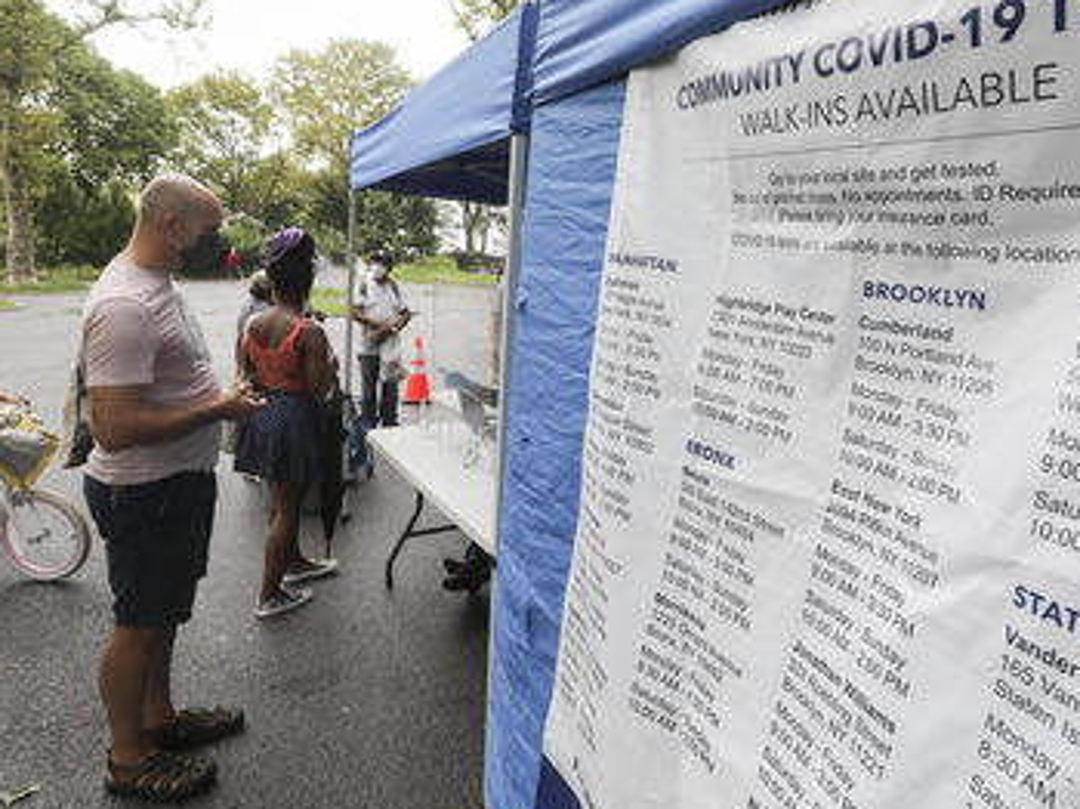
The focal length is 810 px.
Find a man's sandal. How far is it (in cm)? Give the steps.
Pixel: (162, 776)
Opposite edges: (103, 782), (214, 773)
Apparent size = √((214 − 103)² + (782 − 773)²) = 111 px
Real size ≈ 32.4 cm
Distance = focal length × real size / apparent size = 810 × 32.4 / 111 = 236.4 cm
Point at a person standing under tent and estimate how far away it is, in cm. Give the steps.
Pixel: (155, 486)
Opposite edges: (155, 795), (162, 177)
Apparent size = √((162 − 155)² + (795 − 177)²) = 618 px
Real size ≈ 165.7 cm
Distance = focal length × real size / apparent size = 810 × 165.7 / 618 = 217.2 cm
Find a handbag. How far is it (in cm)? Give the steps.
Pixel: (75, 418)
Opposite edges: (72, 467), (78, 350)
Apparent size = √((78 − 72)² + (467 − 350)²) = 117 px
Real size ≈ 33.2 cm
Distance = focal length × real size / apparent size = 810 × 33.2 / 117 = 229.8 cm
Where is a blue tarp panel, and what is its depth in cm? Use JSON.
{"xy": [547, 430], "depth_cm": 186.7}
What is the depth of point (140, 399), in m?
2.051
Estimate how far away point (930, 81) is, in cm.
112.2
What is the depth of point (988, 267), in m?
1.073
